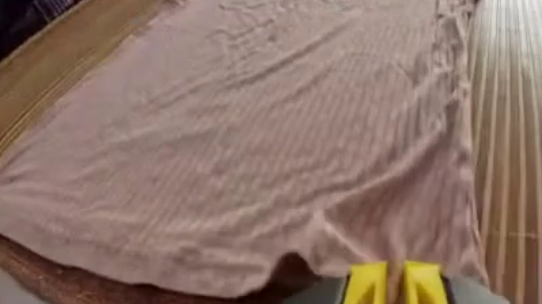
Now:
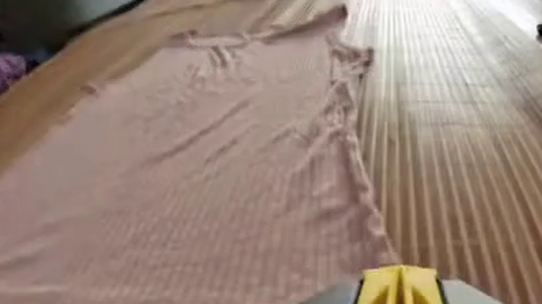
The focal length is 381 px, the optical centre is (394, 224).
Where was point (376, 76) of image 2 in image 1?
[486, 16]
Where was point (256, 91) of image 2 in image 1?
[351, 18]
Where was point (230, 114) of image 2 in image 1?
[321, 41]
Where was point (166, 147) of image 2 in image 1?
[248, 71]
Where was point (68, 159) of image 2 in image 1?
[141, 75]
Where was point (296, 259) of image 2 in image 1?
[386, 226]
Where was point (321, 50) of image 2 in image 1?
out of view
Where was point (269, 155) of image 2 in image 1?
[363, 94]
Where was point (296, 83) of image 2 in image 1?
[397, 14]
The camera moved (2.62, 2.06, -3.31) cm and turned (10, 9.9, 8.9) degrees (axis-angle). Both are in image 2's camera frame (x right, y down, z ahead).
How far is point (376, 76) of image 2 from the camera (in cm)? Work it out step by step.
In image 1: (486, 16)
Lens distortion: too large to triangulate
Estimated depth ≈ 49.8 cm
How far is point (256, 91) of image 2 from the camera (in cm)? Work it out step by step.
In image 1: (351, 18)
Lens distortion: too large to triangulate
Estimated depth ≈ 47.7 cm
